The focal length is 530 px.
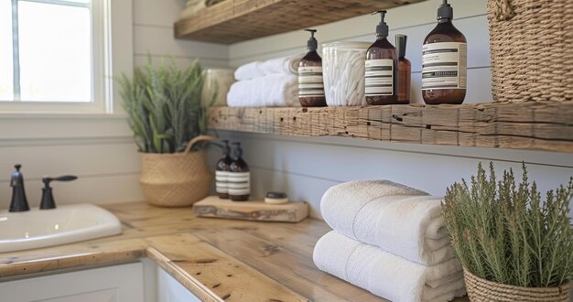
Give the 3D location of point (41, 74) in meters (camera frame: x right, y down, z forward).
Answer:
(-0.86, -0.27, 1.87)

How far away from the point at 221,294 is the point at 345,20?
916 mm

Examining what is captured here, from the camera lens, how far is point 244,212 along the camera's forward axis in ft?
5.65

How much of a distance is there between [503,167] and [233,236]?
748mm

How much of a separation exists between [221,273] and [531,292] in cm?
64

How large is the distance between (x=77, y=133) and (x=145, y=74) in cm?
33

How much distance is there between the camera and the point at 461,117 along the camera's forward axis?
907mm

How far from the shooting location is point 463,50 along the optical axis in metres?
0.99

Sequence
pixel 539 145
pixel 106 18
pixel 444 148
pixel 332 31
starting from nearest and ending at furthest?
pixel 539 145 → pixel 444 148 → pixel 332 31 → pixel 106 18

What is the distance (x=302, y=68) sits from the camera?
4.53ft

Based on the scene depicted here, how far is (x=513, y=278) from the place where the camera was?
0.86 meters

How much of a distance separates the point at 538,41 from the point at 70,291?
1177 millimetres

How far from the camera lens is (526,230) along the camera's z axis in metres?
0.85

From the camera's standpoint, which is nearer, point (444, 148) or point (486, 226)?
point (486, 226)

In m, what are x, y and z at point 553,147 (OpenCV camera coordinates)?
(0.39, 0.00, 0.77)

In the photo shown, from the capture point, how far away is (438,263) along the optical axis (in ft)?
3.19

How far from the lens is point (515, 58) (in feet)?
2.79

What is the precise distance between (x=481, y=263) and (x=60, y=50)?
5.31 feet

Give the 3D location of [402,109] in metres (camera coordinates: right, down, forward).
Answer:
(0.22, -0.08, 1.03)

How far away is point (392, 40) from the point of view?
1437 millimetres

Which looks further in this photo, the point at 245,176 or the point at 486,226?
the point at 245,176

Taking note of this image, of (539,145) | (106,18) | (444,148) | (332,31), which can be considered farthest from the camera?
(106,18)
